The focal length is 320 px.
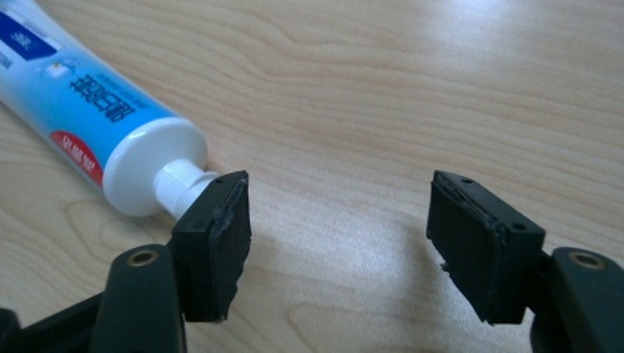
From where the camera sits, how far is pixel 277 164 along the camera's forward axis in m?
0.13

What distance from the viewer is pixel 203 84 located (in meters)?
0.16

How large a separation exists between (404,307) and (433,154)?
62mm

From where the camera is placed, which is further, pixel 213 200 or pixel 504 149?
pixel 504 149

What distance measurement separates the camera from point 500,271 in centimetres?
6.6

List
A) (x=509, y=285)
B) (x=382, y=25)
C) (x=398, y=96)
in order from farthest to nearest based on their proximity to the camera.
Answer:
(x=382, y=25) → (x=398, y=96) → (x=509, y=285)

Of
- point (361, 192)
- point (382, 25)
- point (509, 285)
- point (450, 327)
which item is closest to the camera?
point (509, 285)

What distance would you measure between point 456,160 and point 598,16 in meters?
0.12

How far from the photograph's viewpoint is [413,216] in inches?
4.74

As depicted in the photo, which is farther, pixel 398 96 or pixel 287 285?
pixel 398 96

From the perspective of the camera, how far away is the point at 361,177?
0.13 m

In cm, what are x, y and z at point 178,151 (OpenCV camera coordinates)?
(-4.4, -0.8, 10.7)

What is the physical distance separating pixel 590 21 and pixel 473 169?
4.45 inches

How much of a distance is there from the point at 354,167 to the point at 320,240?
33 millimetres

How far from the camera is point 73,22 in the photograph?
187 millimetres

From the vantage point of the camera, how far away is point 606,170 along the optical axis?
124 mm

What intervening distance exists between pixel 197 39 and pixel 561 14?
0.631 feet

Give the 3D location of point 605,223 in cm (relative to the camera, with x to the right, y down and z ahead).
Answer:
(10.5, 1.7, 11.5)

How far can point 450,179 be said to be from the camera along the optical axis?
0.288ft

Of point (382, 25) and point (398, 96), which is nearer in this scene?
point (398, 96)

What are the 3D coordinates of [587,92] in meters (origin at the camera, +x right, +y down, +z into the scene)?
(0.123, -0.038, 0.142)

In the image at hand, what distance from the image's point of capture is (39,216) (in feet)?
0.42

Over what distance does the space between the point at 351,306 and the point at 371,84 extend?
99mm
